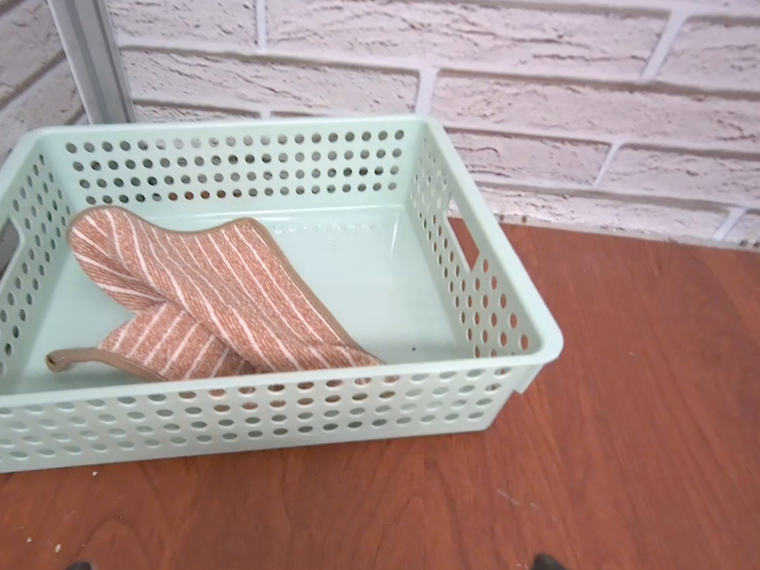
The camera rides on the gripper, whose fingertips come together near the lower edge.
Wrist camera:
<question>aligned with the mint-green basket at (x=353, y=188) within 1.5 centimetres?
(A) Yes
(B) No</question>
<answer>B</answer>
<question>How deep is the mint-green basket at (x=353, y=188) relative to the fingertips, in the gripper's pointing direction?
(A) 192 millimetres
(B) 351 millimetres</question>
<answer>B</answer>
